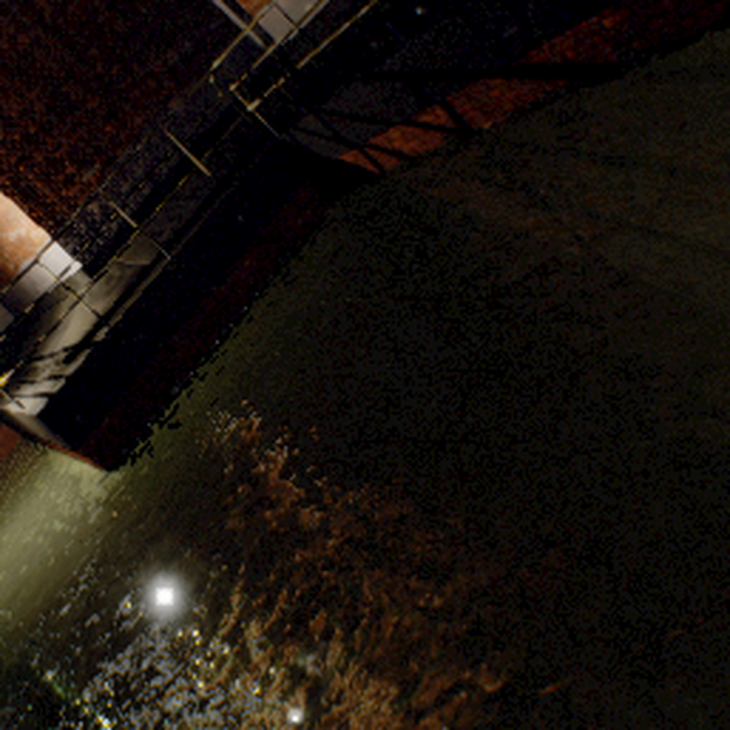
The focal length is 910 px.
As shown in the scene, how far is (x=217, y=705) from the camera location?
44.1 ft

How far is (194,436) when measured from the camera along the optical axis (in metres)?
11.8

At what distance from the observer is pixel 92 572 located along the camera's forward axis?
20543 mm

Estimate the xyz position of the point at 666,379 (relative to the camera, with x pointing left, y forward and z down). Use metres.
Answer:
(-3.10, 10.96, 0.08)

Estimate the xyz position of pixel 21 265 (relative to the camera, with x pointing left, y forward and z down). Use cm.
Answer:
(659, 1629, -190)

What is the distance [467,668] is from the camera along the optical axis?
10756 mm

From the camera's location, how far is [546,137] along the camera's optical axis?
945 cm

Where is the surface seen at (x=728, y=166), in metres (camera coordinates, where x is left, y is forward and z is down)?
(-2.96, 8.51, -1.75)

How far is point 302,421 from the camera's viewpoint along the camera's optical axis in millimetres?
12518

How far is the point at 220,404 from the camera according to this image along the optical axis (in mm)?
11975

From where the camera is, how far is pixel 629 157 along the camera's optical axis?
907 centimetres

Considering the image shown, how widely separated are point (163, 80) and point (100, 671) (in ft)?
37.5

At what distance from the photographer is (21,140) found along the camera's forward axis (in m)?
12.9
